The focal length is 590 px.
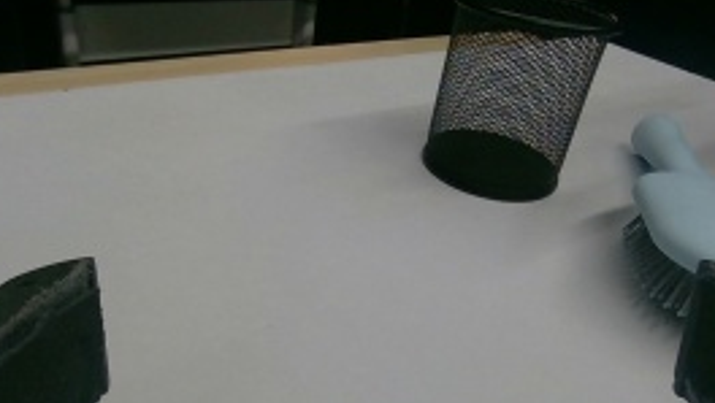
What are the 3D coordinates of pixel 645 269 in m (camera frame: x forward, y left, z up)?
(0.279, -0.135, -0.032)

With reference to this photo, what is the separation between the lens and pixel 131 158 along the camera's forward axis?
31.5 cm

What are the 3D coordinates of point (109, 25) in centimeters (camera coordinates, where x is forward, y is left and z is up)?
(156.8, 66.3, 46.9)

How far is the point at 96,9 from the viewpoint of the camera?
5.001 ft

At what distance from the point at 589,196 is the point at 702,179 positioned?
0.217 ft

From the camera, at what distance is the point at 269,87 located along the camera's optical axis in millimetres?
432

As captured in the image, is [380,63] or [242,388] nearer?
[242,388]

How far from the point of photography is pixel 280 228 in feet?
0.911

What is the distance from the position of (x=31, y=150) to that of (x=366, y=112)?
21.5 centimetres

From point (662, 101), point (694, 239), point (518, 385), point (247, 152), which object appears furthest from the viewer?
point (662, 101)

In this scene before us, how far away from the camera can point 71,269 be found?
0.256 ft

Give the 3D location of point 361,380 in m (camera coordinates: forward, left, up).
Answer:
(0.202, -0.001, -0.063)

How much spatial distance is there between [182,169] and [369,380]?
6.61 inches

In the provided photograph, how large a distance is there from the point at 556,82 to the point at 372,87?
18.6cm

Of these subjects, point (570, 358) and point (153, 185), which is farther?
point (153, 185)

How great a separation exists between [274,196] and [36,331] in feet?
0.771

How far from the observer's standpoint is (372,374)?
0.675 feet

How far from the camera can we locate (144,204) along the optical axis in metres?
0.279

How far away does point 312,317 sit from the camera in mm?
227

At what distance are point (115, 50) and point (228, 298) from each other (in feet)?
5.157

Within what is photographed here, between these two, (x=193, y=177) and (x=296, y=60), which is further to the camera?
(x=296, y=60)

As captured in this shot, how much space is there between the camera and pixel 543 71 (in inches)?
11.84

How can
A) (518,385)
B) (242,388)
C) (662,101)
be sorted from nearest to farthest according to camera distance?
(242,388), (518,385), (662,101)
